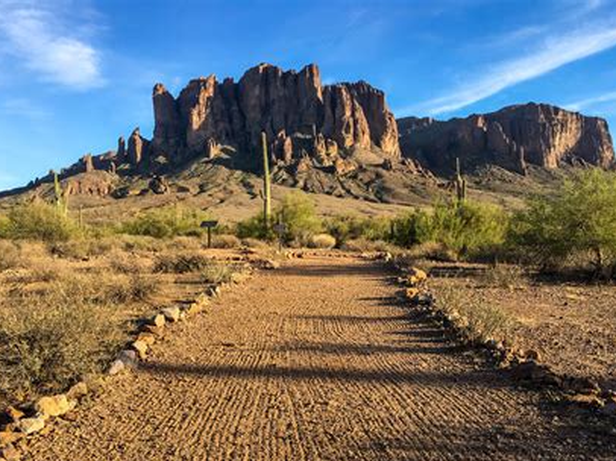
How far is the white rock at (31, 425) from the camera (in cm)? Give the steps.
Endpoints: (17, 427), (45, 422)
Physical size ≈ 28.0 cm
Apparent size = √((45 − 17)² + (427 − 422)²) = 28 px
Focal length ≈ 540 px
Distance = focal length × physical size / apparent size = 540 × 28.0 / 28 = 540.0 cm
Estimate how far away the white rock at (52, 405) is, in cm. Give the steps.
Endpoints: (34, 408), (74, 404)
Physical size ≈ 43.6 cm
Apparent size = √((74 − 34)² + (408 − 404)²) = 40 px
Distance = focal length × physical size / apparent size = 540 × 43.6 / 40 = 588.6 cm
